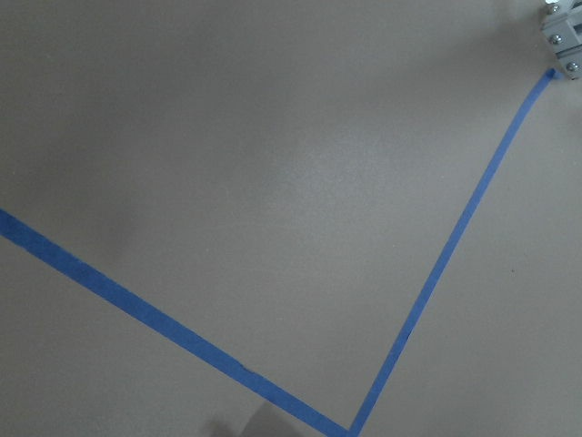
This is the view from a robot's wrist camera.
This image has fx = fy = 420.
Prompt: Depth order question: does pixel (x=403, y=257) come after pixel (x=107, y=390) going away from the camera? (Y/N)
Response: Y

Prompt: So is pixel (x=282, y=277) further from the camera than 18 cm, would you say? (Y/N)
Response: Y

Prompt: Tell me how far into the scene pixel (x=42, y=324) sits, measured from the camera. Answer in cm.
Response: Around 21 cm

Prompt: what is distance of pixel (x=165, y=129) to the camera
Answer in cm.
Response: Around 23 cm

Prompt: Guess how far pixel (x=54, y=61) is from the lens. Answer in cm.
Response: Around 21 cm

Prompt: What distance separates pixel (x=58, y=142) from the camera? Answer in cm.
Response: Around 21 cm

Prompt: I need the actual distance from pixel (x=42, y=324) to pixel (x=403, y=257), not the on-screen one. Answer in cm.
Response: Around 23 cm

